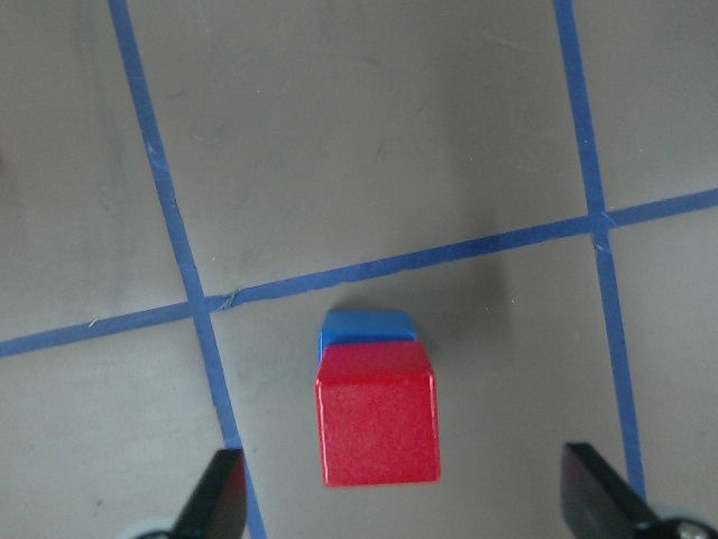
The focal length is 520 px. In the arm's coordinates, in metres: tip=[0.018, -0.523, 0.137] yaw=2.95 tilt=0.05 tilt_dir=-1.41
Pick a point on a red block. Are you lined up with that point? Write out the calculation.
Red block: at (377, 414)
Going straight down, the gripper lands at: (393, 402)
Gap right in the picture ≈ -0.006 m
Gap up in the picture ≈ -0.005 m
Picture right, in the arm's axes = (cos(yaw), sin(yaw)) = (cos(2.95), sin(2.95)) = (-0.982, 0.190)
Picture up, in the arm's axes = (-sin(yaw), cos(yaw)) = (-0.190, -0.982)
Move = gap right · picture right + gap up · picture up = -0.006 · (-0.982, 0.190) + (-0.005) · (-0.190, -0.982) = (0.007, 0.004) m
Target = tip + move = (0.018, -0.523) + (0.007, 0.004) = (0.025, -0.519) m
Distance to move = √(0.007² + 0.004²) = 0.008 m
Lined up (within 0.02 m)? 0.008 < 0.02, so yes
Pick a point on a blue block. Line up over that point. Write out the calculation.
Blue block: at (344, 326)
Going straight down, the gripper lands at: (393, 402)
Gap right in the picture ≈ -0.023 m
Gap up in the picture ≈ 0.022 m
Picture right, in the arm's axes = (cos(yaw), sin(yaw)) = (cos(2.95), sin(2.95)) = (-0.982, 0.190)
Picture up, in the arm's axes = (-sin(yaw), cos(yaw)) = (-0.190, -0.982)
Move = gap right · picture right + gap up · picture up = -0.023 · (-0.982, 0.190) + 0.022 · (-0.190, -0.982) = (0.018, -0.026) m
Target = tip + move = (0.018, -0.523) + (0.018, -0.026) = (0.036, -0.549) m
Distance to move = √(0.018² + (-0.026)²) = 0.032 m
Already lined up (within 0.02 m)? 0.032 ≥ 0.02, so no
